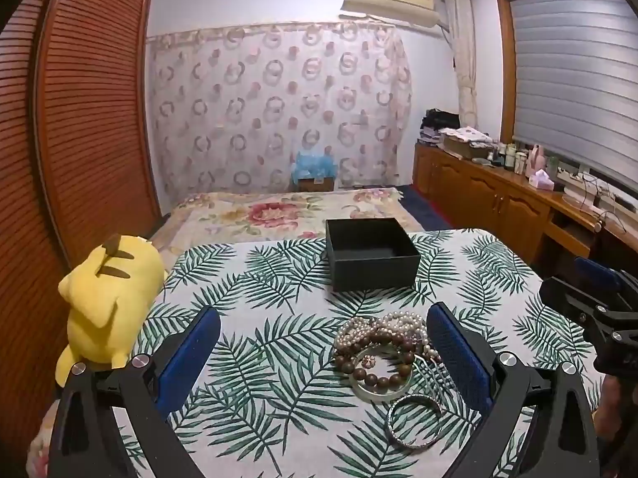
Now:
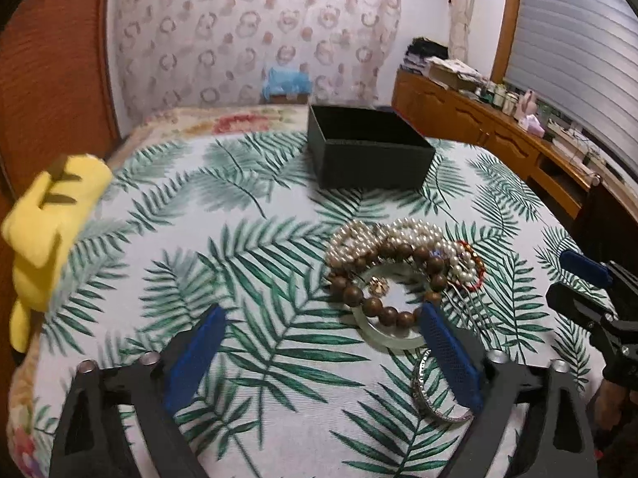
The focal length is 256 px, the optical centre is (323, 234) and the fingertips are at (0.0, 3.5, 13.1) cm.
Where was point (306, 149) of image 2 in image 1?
[325, 256]
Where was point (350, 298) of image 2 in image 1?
[345, 369]
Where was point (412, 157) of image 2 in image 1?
[403, 264]
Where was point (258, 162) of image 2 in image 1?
[289, 269]
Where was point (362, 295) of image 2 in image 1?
[353, 367]
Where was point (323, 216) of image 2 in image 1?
[334, 313]
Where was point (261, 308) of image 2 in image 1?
[290, 374]
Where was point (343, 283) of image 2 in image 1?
[342, 359]
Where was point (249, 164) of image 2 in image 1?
[282, 270]
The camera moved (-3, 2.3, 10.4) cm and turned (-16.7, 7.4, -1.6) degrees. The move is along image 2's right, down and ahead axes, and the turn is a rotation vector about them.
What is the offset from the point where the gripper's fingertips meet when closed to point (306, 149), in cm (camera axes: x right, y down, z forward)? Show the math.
In image 1: (325, 256)
Lens distortion: too large to triangulate
Estimated depth ≈ 33.3 cm
Right of the camera ≈ -2.3 cm
Down from the camera ≈ -11.6 cm
From the fingertips = (right, down, depth) - fingertips = (-2.3, -11.6, 33.3) - (0.0, 3.5, 13.1) = (-2.3, -15.1, 20.2) cm
Between the fingers? no
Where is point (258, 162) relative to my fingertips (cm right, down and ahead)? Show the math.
In image 1: (289, 269)
Lens distortion: too large to triangulate
Estimated depth ≈ 29.9 cm
Right of the camera ≈ -8.0 cm
Down from the camera ≈ -8.8 cm
From the fingertips = (right, down, depth) - fingertips = (-8.0, -8.8, 29.9) - (0.0, 3.5, 13.1) = (-8.0, -12.3, 16.8) cm
Between the fingers? no
